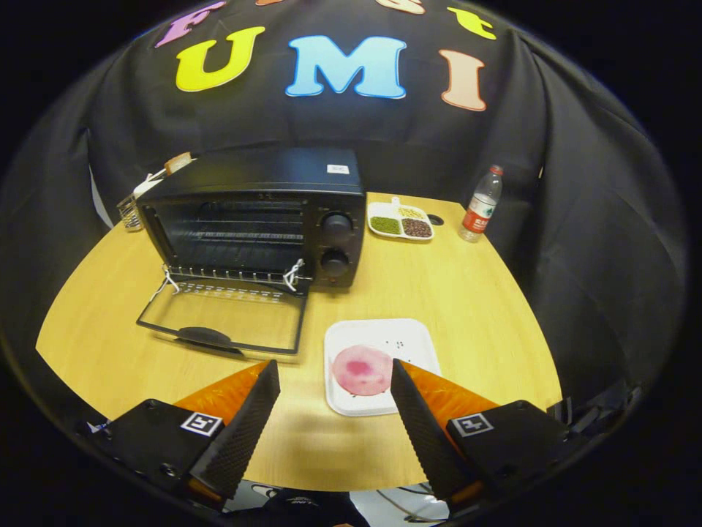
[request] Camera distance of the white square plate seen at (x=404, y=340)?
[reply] approx. 31.9 centimetres
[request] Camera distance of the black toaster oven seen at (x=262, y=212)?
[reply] approx. 49.2 centimetres
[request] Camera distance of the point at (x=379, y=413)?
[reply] approx. 22.4 centimetres
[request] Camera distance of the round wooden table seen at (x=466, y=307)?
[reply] approx. 38.0 centimetres
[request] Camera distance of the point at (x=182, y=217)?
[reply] approx. 34.7 centimetres
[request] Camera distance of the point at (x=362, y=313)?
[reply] approx. 36.3 centimetres
